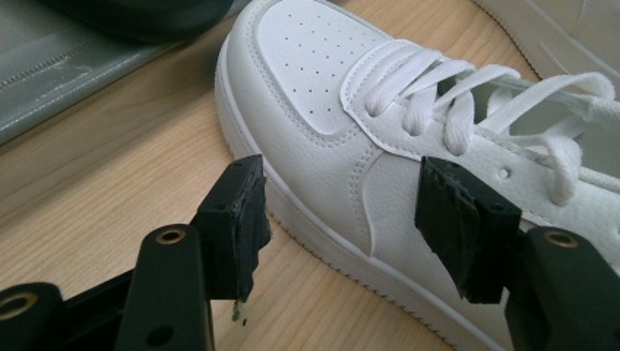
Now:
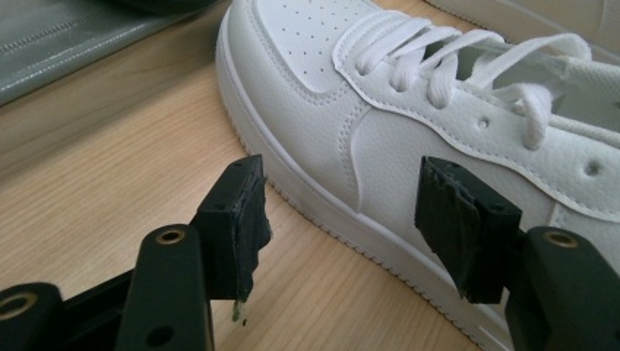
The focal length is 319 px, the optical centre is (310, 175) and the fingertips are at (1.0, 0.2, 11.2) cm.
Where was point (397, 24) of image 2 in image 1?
[406, 56]
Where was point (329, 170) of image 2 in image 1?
[340, 215]
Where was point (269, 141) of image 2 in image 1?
[275, 180]
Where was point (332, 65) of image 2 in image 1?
[340, 104]
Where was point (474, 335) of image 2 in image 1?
out of view
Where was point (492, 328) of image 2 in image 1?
out of view
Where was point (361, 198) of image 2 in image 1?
[374, 243]
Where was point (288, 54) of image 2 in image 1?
[293, 92]
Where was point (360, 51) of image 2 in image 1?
[369, 90]
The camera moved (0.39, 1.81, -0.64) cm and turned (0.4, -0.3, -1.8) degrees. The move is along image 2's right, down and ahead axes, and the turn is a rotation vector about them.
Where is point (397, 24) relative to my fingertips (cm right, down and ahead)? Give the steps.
Same point in image 1: (406, 56)
Lens distortion: small
With the camera's turn undone = (406, 56) rotated by (-0.4, 0.3, 1.8) degrees = (411, 61)
Parallax in y = 61 − 24 = 37 px
Pixels from centre = 61 − 175 = -114 px
Depth = (focal length × move down − pixels from centre × move ahead) ÷ parallax = (319 × 1.81 − (-114) × (-0.64)) ÷ 37 = (577.39 − 72.96) ÷ 37 = 504.43 ÷ 37 = 13.6 cm
Right of the camera = (x − centre x) × depth ÷ focal length = (397 − 310) × 13.6 ÷ 319 = 3.7 cm
Down from the camera = (y − centre y) × depth ÷ focal length = (24 − 175) × 13.6 ÷ 319 = -6.4 cm
Offset = (right, down, depth) − fingertips = (3.7, -6.4, 13.6) − (1.0, 0.2, 11.2) = (2.7, -6.6, 2.4) cm
Between the fingers? no
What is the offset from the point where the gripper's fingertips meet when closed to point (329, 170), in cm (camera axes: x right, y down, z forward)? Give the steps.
Same point in image 1: (340, 215)
Lens distortion: small
With the camera's turn undone = (340, 215) rotated by (-0.4, 0.3, 1.8) degrees = (340, 218)
Parallax in y = 218 − 170 = 48 px
Pixels from centre = 218 − 175 = 43 px
Depth = (focal length × move down − pixels from centre × move ahead) ÷ parallax = (319 × 1.81 − 43 × (-0.64)) ÷ 48 = (577.39 − (-27.52)) ÷ 48 = 604.91 ÷ 48 = 12.6 cm
Right of the camera = (x − centre x) × depth ÷ focal length = (329 − 310) × 12.6 ÷ 319 = 0.8 cm
Down from the camera = (y − centre y) × depth ÷ focal length = (170 − 175) × 12.6 ÷ 319 = -0.2 cm
Offset = (right, down, depth) − fingertips = (0.8, -0.2, 12.6) − (1.0, 0.2, 11.2) = (-0.2, -0.4, 1.4) cm
Between the fingers? maybe
